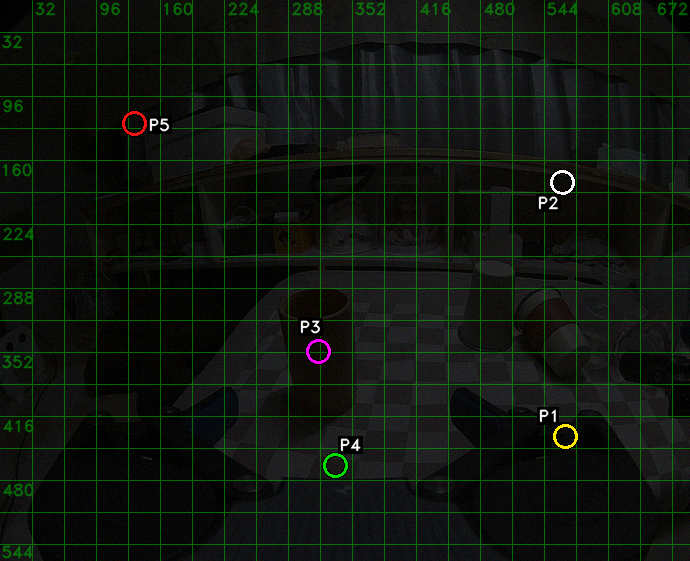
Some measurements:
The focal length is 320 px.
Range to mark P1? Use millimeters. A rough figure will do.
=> 68 mm
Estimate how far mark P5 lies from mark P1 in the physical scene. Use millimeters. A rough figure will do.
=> 1710 mm
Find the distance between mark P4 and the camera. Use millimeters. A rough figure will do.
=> 278 mm
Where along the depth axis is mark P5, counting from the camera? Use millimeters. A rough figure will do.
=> 1063 mm
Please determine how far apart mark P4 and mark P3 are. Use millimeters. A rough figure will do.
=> 109 mm
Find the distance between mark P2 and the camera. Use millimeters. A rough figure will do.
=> 811 mm
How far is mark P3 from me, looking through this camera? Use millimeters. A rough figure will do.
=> 294 mm
